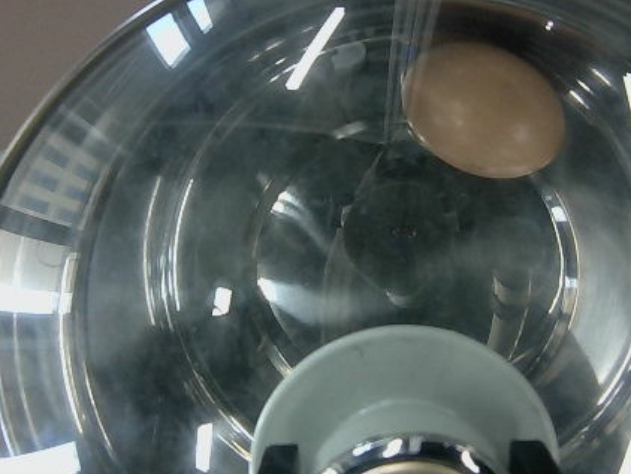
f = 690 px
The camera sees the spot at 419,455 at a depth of 5 in.
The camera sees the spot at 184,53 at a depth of 8 in.
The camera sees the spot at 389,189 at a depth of 10 in.
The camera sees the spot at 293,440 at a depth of 6 in.
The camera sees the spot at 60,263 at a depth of 8 in.
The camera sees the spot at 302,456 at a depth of 6 in.
